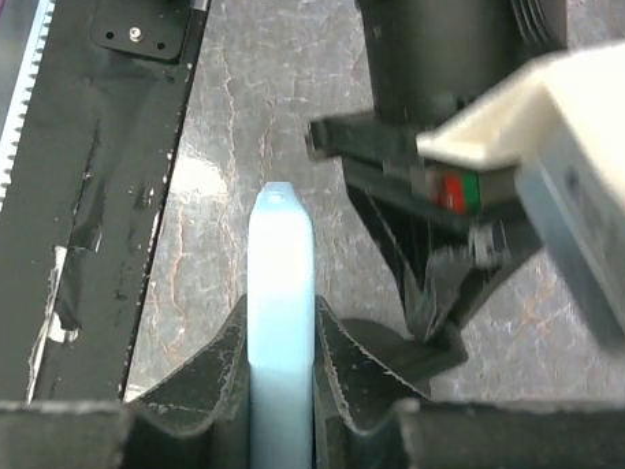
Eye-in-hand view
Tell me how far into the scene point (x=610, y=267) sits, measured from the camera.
3.3 in
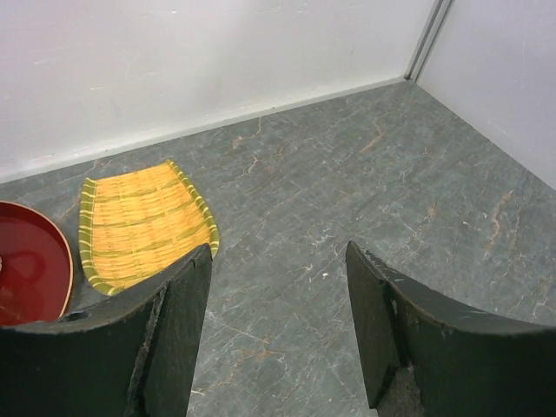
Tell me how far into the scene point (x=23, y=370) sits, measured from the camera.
1.8 in
